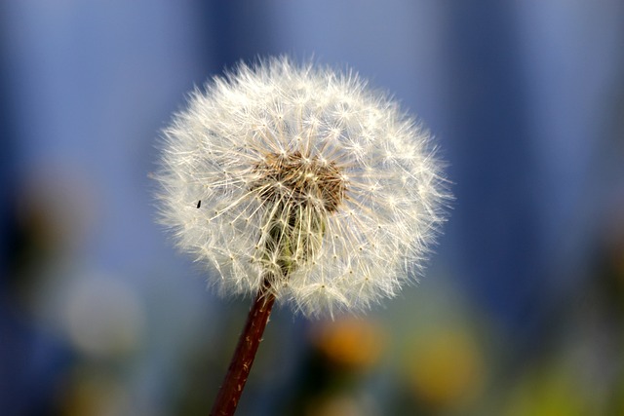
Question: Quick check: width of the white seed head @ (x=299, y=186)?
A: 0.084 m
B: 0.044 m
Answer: B

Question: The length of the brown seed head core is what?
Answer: 0.014 m

